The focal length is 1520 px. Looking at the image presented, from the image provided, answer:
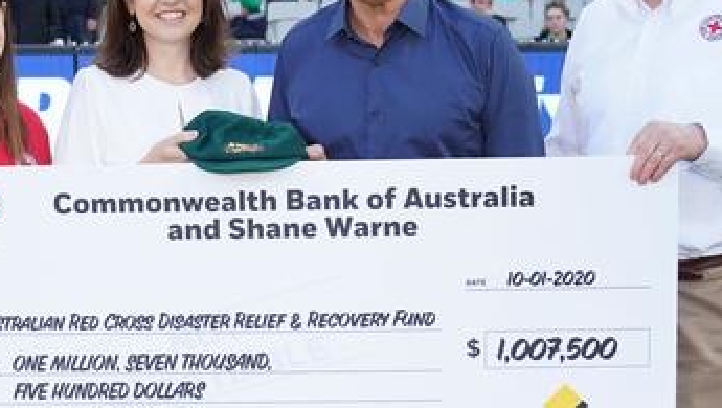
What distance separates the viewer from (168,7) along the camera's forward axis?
3.71 metres

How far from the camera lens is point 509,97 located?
3.48m

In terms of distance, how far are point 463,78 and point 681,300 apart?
2.58ft

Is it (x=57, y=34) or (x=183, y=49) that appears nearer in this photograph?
(x=183, y=49)

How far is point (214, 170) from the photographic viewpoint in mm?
3394

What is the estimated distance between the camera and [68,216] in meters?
3.48

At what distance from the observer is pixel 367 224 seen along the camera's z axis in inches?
136

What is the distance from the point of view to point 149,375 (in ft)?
11.6

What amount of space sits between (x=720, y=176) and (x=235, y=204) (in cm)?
111

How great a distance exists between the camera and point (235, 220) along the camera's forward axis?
3.46m

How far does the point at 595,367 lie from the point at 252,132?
95cm

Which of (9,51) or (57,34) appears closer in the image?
(9,51)

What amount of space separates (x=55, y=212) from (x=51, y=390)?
0.42 meters

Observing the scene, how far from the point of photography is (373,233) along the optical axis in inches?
136

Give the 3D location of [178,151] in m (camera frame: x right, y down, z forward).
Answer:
(-0.42, -0.12, 3.50)

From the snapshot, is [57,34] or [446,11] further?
[57,34]

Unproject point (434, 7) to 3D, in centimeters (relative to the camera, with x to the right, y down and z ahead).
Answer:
(17, -46, 355)

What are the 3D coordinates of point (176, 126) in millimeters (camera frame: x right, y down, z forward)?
(-452, -190, 3725)

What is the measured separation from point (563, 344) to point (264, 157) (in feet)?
2.64

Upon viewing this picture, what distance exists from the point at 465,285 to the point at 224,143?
0.63 metres

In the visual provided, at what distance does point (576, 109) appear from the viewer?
12.7 ft
